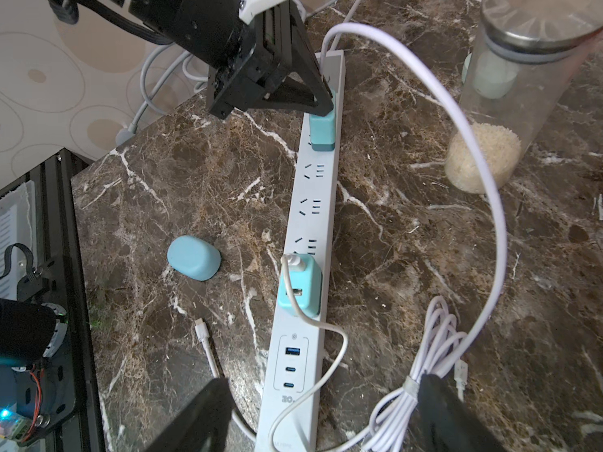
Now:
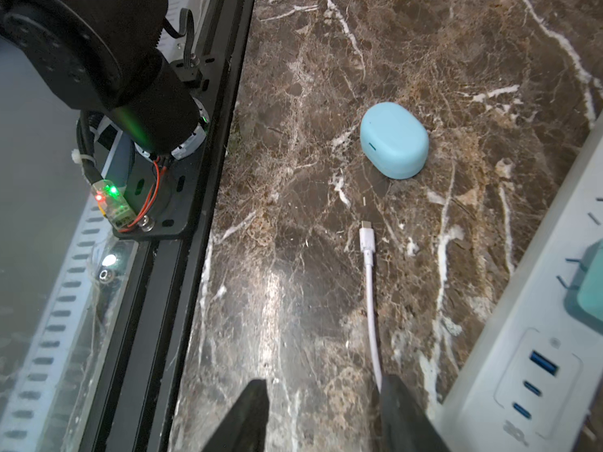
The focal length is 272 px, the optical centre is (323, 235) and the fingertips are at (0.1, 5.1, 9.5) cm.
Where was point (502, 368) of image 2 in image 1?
[274, 367]
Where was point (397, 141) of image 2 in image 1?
[192, 261]
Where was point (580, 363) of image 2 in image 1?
[307, 340]
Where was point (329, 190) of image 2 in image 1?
[170, 310]
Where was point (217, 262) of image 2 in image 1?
[111, 411]
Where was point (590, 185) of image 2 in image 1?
[291, 234]
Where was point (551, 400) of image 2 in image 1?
[300, 370]
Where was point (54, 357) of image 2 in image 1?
out of view
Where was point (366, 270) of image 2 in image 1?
[206, 352]
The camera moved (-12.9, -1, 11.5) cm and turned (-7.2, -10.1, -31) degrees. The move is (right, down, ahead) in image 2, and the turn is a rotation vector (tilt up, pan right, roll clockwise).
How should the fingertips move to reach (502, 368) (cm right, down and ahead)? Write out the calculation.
In image 1: (274, 367)
Lens distortion: small
Corrected for the turn = (274, 367) rotated by (7.2, 10.1, 31) degrees = (274, 297)
Shift in x = 274 - 502 = -228 px
Pixels from centre = 274 - 323 = -49 px
Depth = (focal length * move right - pixels from centre * move ahead) / shift = (272 * (-12.9) - (-49) * 11.5) / (-228) = (-3508.8 - (-563.5)) / (-228) = -2945.3 / (-228) = 12.9 cm
Right of the camera ≈ 8.5 cm
Down from the camera ≈ 5.9 cm
From the fingertips = (right, down, depth) - fingertips = (8.5, 5.9, 12.9) - (0.1, 5.1, 9.5) = (8.4, 0.8, 3.4) cm
Would closing now pinch that exact spot? no
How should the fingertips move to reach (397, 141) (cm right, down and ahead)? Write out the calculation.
In image 1: (192, 261)
Lens distortion: small
Corrected for the turn = (192, 261) rotated by (7.2, 10.1, 31) degrees = (258, 173)
Shift in x = 258 - 397 = -139 px
Pixels from centre = 258 - 323 = -65 px
Depth = (focal length * move right - pixels from centre * move ahead) / shift = (272 * (-12.9) - (-65) * 11.5) / (-139) = (-3508.8 - (-747.5)) / (-139) = -2761.3 / (-139) = 19.9 cm
Right of the camera ≈ 5.4 cm
Down from the camera ≈ -6.4 cm
From the fingertips = (right, down, depth) - fingertips = (5.4, -6.4, 19.9) - (0.1, 5.1, 9.5) = (5.3, -11.5, 10.4) cm
Would closing now pinch that exact spot? no
